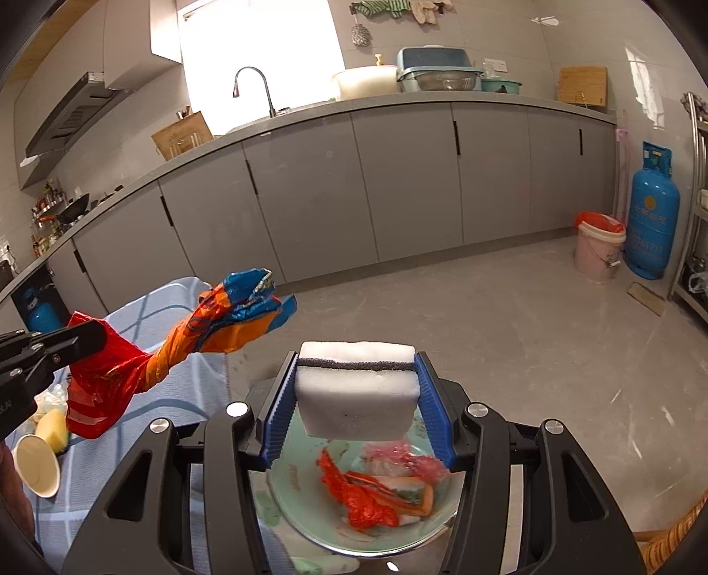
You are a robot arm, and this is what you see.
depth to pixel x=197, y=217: 100 centimetres
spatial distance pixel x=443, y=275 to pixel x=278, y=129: 90 centimetres
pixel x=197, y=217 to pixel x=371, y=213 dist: 74 centimetres
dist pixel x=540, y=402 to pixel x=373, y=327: 62 centimetres
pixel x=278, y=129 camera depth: 86 centimetres
